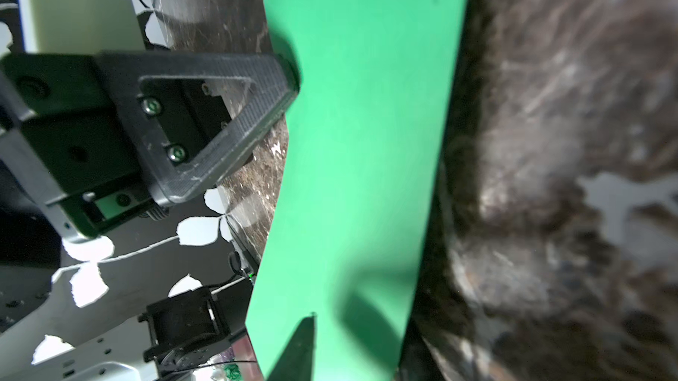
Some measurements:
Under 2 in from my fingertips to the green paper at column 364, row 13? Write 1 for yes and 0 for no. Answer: 0
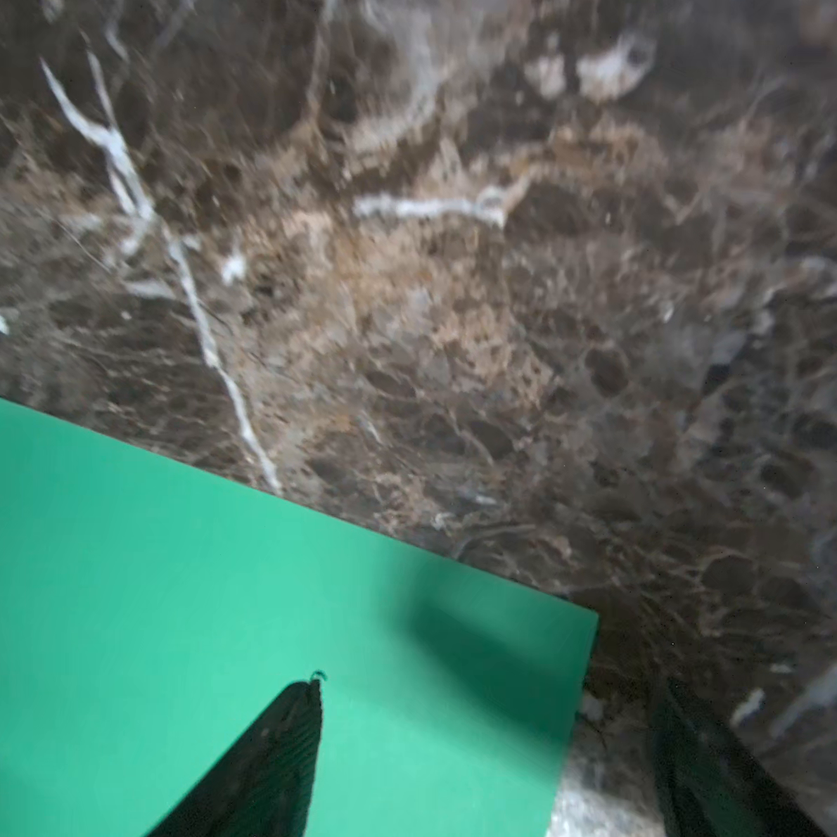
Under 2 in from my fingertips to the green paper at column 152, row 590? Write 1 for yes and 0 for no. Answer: 0
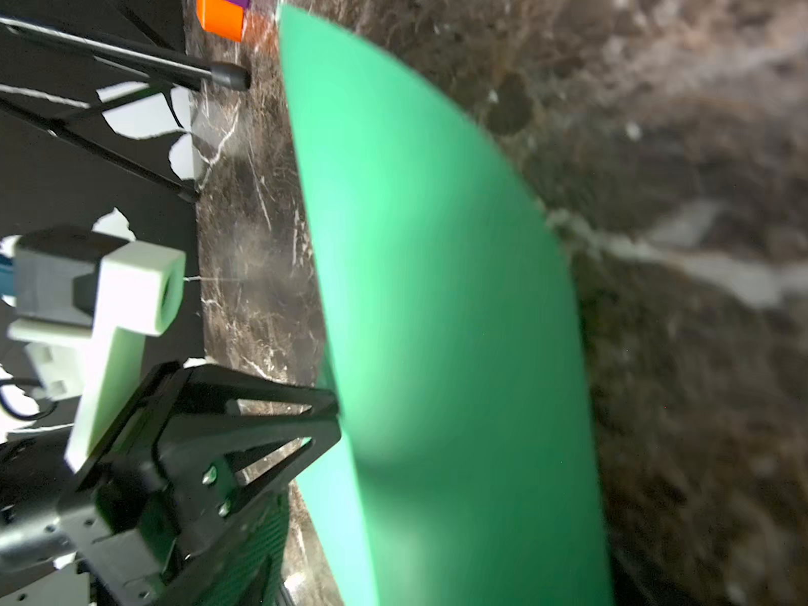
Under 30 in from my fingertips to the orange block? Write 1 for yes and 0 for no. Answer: 1
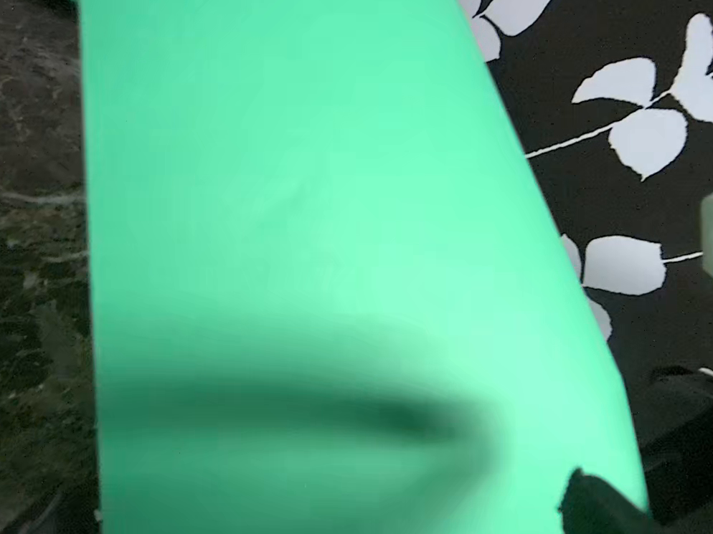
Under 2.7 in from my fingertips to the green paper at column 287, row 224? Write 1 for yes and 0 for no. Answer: 1
